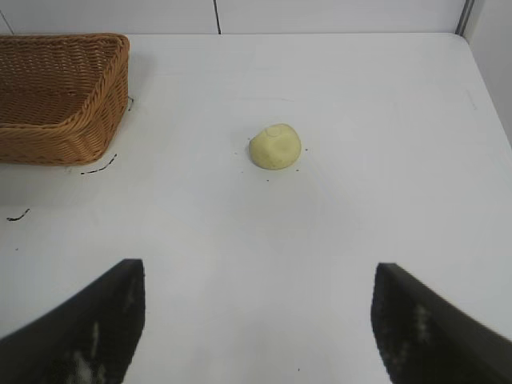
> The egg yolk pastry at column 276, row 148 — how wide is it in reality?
Approx. 0.064 meters
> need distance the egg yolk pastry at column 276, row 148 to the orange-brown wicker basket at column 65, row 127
Approx. 0.229 meters
